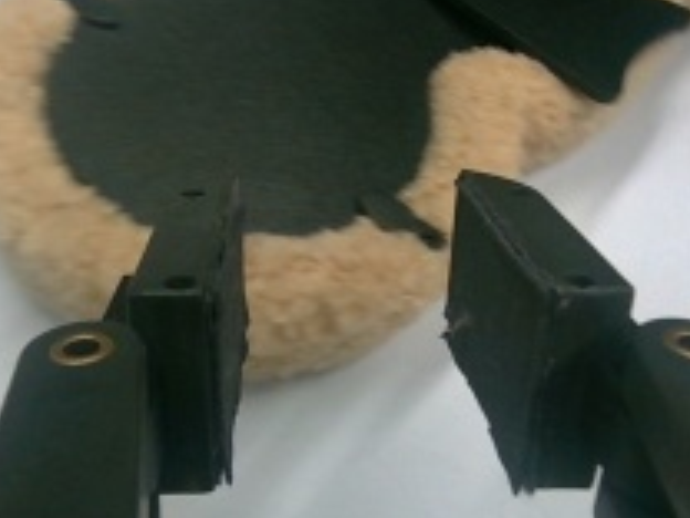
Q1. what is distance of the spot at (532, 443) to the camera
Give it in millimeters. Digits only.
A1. 86

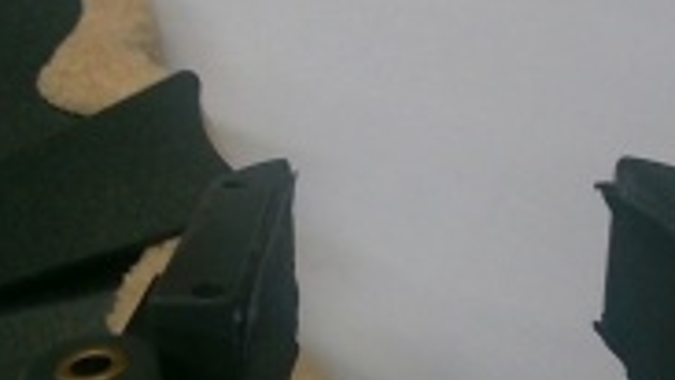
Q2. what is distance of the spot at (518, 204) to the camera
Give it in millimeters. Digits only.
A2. 220

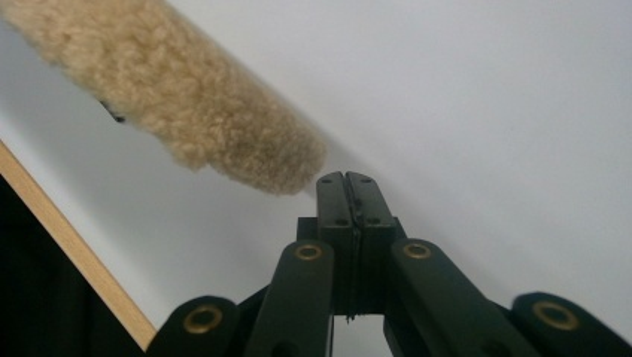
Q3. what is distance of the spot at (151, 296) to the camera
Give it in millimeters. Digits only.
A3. 176

